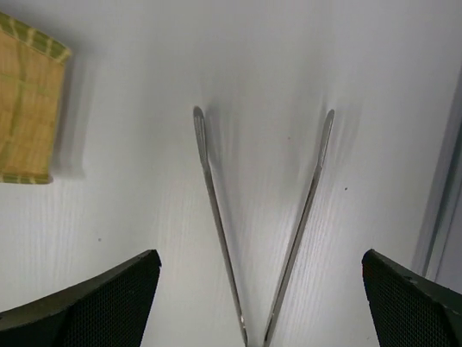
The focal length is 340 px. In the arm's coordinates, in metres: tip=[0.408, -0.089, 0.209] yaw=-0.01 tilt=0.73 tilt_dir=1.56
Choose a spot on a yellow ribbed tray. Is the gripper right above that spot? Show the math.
Yellow ribbed tray: pixel (28, 59)
Going straight down, the gripper lands at: (261, 201)
Gap right in the picture ≈ -0.210 m
Gap up in the picture ≈ 0.131 m
Picture right, in the arm's axes = (cos(yaw), sin(yaw)) = (cos(-0.01), sin(-0.01)) = (1.000, -0.010)
Picture up, in the arm's axes = (-sin(yaw), cos(yaw)) = (0.010, 1.000)
Move = gap right × picture right + gap up × picture up = -0.210 × (1.000, -0.010) + 0.131 × (0.010, 1.000) = (-0.209, 0.133) m
Goal = tip + move = (0.408, -0.089) + (-0.209, 0.133) = (0.199, 0.044) m
Length of the move = √((-0.209)² + 0.133²) = 0.248 m
Lined up (within 0.02 m)? 0.248 ≥ 0.02, so no
